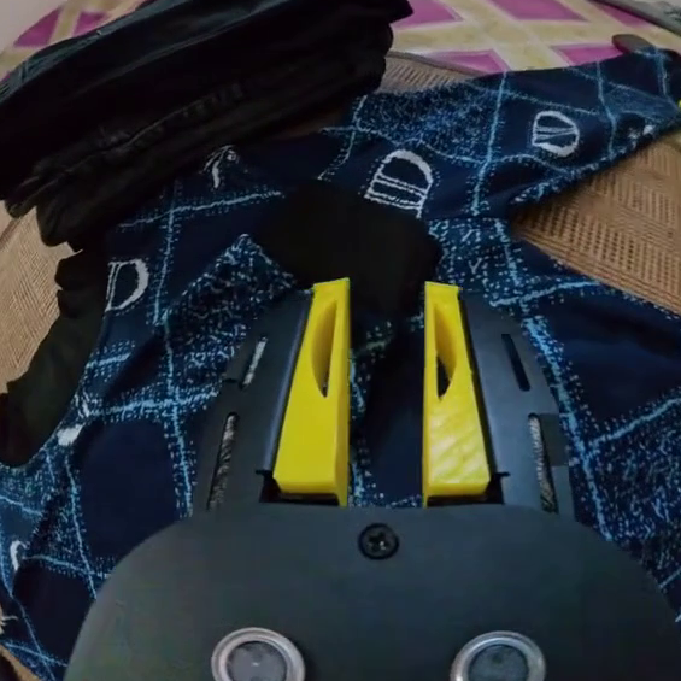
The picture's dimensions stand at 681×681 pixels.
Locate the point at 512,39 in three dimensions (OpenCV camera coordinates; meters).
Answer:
(0.279, -0.503, 0.372)

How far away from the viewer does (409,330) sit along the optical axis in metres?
0.227

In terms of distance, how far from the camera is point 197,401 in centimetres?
24.0

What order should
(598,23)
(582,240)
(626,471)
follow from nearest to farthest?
(626,471)
(582,240)
(598,23)

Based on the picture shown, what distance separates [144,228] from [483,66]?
1.599 ft

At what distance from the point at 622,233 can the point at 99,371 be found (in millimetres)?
488

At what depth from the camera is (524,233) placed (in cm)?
24.3

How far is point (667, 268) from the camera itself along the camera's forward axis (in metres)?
0.209

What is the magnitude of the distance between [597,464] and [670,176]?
33.6cm

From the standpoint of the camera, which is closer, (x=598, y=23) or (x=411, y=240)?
(x=411, y=240)

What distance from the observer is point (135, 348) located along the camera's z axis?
264 mm

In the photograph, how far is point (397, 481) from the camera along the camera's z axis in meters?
0.199

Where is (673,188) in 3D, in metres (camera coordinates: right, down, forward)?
(0.359, -0.151, 0.225)

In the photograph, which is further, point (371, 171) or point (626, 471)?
point (371, 171)

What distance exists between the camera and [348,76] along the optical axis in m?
0.298

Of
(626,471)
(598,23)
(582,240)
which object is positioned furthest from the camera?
(598,23)

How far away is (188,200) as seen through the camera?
1.003 feet

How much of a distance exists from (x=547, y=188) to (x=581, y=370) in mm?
163

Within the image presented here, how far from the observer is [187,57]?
0.231 m

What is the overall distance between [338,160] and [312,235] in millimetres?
96

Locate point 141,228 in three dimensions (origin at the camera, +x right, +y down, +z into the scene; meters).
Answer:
(-0.208, -0.105, 0.308)

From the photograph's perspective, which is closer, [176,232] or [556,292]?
[556,292]

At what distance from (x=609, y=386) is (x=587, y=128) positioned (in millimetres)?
283
